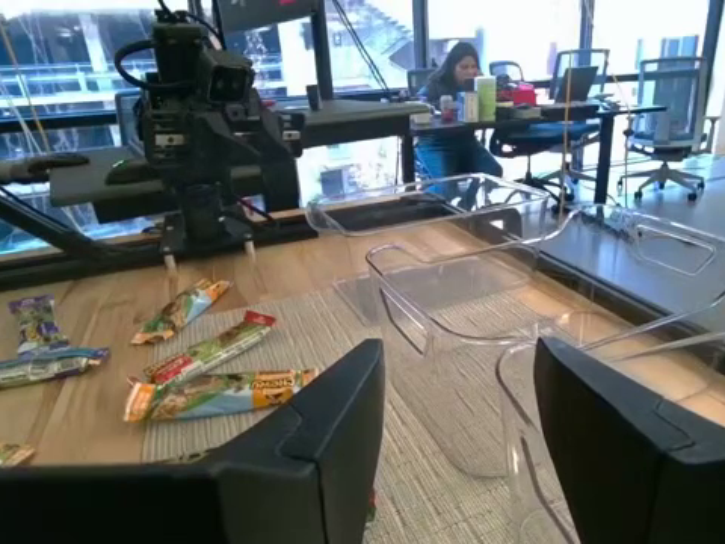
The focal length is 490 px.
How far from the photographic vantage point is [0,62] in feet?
9.85

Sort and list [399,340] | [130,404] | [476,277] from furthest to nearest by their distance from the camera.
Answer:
1. [476,277]
2. [399,340]
3. [130,404]

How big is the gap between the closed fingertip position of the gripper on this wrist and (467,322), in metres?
0.38

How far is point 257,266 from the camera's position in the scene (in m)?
0.68

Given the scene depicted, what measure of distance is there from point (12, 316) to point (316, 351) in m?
0.38

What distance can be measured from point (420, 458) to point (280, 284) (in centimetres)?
34.0

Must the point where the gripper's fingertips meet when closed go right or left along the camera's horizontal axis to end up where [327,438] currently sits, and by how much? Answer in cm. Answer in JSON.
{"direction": "left", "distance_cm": 2.6}

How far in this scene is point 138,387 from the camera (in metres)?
0.39

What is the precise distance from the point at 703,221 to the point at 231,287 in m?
3.20

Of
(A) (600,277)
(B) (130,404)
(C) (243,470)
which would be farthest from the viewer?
(A) (600,277)

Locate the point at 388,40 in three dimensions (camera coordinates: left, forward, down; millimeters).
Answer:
(-187, 3332, -1579)

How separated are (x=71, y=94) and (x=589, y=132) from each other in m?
3.19

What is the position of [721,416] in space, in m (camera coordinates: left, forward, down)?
(-0.254, 0.320, 0.103)

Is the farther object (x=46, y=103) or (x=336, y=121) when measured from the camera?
(x=46, y=103)

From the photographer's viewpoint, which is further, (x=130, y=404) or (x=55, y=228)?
(x=55, y=228)

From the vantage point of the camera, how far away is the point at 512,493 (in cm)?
28.4

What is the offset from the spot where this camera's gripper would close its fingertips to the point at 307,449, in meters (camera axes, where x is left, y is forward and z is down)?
(0.029, -0.045, 0.004)

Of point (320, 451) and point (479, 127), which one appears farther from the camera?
point (479, 127)

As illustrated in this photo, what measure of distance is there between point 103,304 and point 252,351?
0.24 metres

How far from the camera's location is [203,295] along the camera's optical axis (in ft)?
1.87

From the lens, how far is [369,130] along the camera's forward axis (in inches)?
43.69

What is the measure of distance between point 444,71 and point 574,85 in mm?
867

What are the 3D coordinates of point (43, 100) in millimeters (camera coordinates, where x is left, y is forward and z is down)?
(1873, 3081, -1012)

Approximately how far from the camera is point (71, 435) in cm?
38.3

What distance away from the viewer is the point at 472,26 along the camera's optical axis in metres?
3.45

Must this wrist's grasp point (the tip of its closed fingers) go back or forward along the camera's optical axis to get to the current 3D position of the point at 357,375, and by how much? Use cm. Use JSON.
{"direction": "back", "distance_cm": 2.1}

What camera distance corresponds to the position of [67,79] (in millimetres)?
3072
